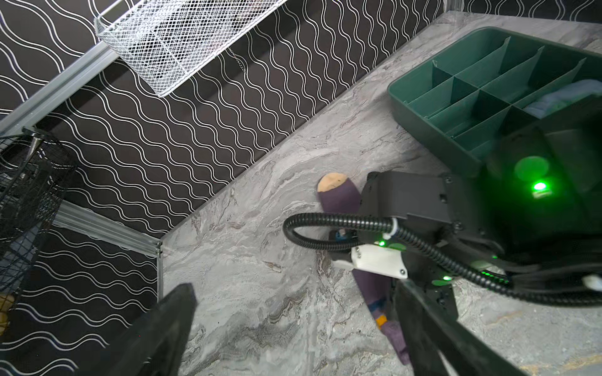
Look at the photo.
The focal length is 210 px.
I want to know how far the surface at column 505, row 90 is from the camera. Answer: approx. 15.8 inches
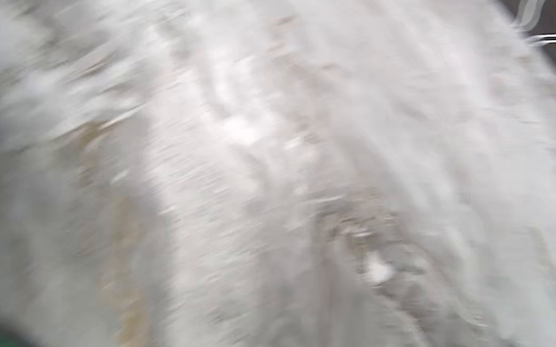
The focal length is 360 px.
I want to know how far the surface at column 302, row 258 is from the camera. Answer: approx. 9.2 inches
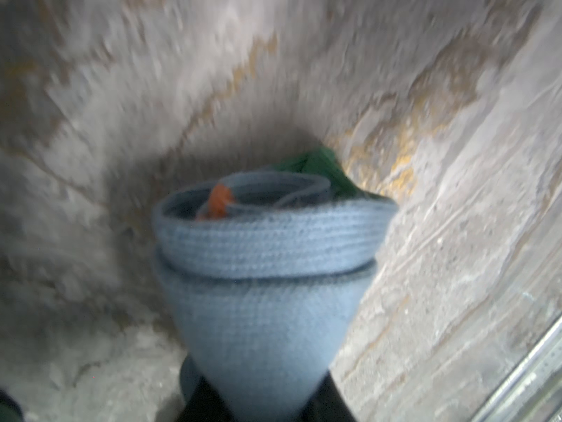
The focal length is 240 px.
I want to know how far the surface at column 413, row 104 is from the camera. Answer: approx. 3.6 inches
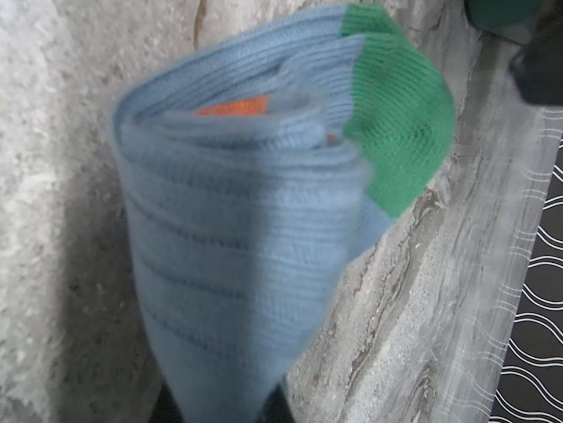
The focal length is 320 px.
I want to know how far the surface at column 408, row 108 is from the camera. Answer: approx. 4.9 inches
